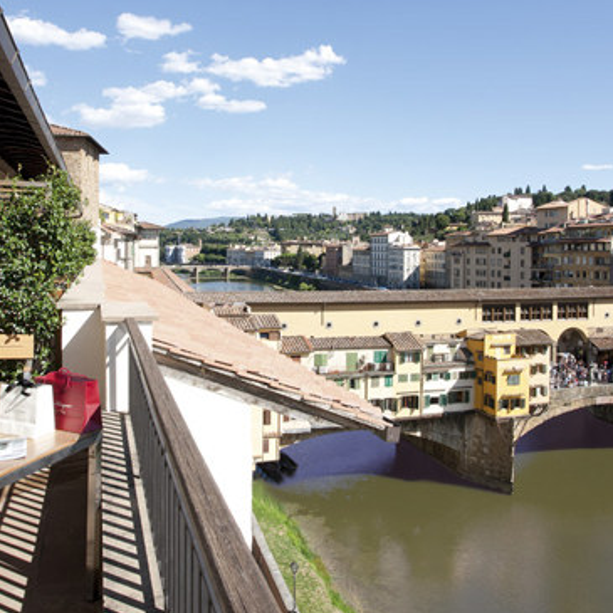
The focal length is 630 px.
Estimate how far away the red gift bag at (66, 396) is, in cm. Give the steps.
Endpoints: (65, 368), (65, 432)
Real span ≈ 26.6 cm
Span in the image = 432 − 368 = 64 px
Depth = focal length × real span ÷ span in the image = 630 × 26.6 ÷ 64 = 261.8 cm
